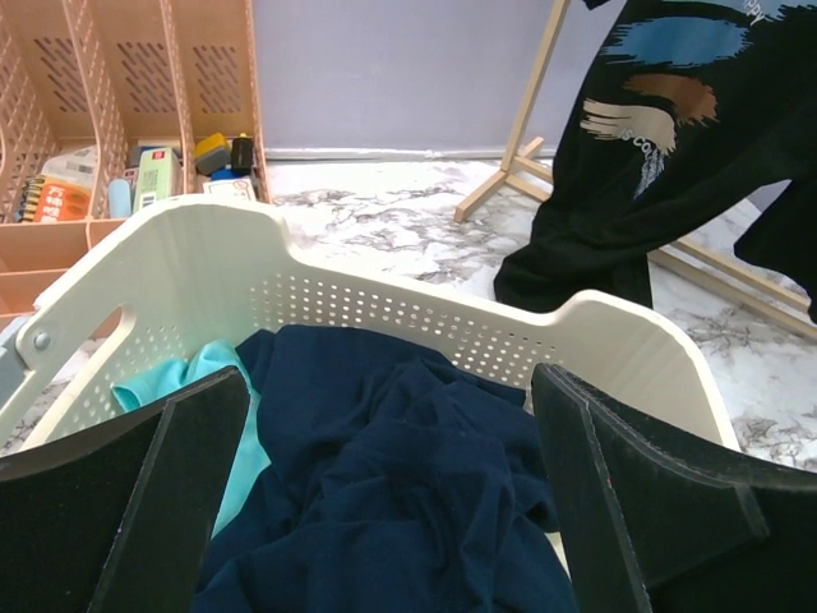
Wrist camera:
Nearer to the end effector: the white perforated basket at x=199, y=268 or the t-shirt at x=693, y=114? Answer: the white perforated basket
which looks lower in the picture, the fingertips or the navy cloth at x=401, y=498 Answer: the navy cloth at x=401, y=498
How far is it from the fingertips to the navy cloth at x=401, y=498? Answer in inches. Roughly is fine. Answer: 6 inches
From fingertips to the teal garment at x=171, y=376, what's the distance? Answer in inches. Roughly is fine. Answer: 11 inches
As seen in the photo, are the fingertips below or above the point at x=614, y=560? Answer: above
